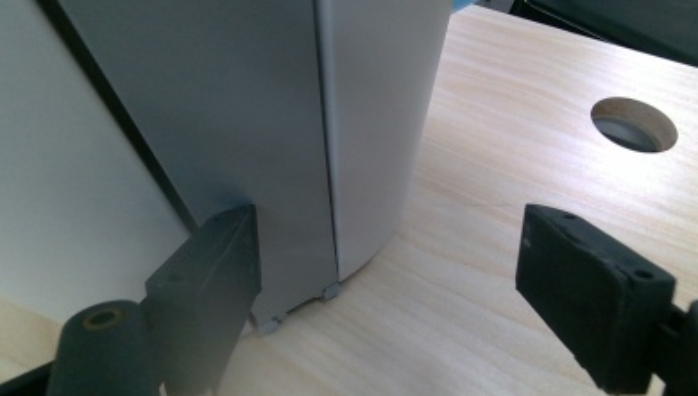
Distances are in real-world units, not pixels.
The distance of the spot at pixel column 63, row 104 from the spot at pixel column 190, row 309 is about four centimetres.
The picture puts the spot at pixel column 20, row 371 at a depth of sixteen centimetres.
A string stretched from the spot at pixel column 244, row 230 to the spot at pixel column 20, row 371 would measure fifteen centimetres.
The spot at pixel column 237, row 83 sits seven centimetres from the camera.
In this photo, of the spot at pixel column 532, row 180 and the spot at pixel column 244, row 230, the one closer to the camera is the spot at pixel column 244, row 230.
